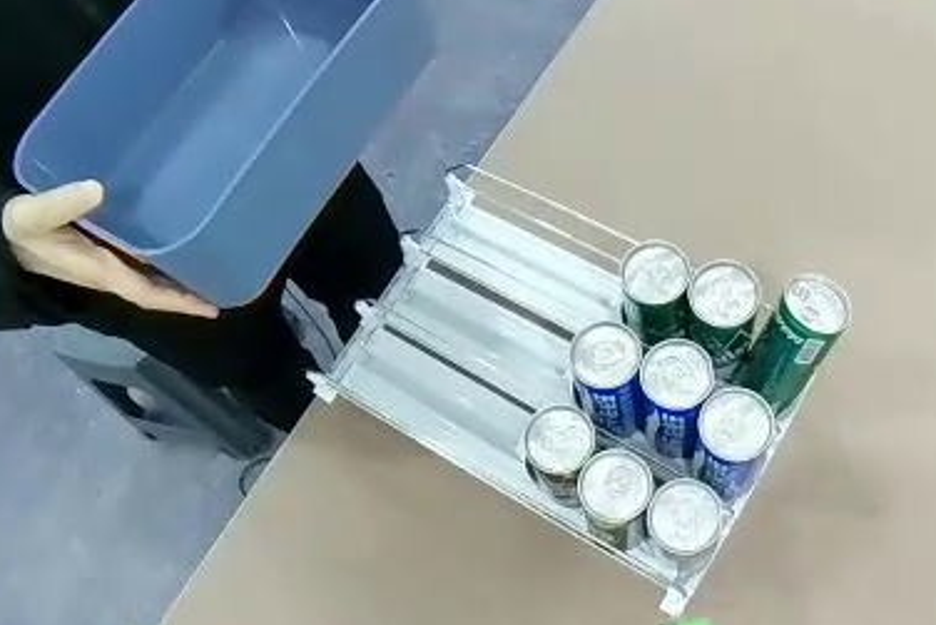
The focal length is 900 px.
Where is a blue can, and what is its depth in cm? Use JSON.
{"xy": [606, 352], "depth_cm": 62.0}
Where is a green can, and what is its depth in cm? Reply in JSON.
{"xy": [805, 327], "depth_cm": 58.1}
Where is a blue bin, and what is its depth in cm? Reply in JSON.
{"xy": [242, 85], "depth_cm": 65.1}
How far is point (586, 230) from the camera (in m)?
0.81
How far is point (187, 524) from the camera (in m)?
1.79
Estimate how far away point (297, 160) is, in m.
0.56
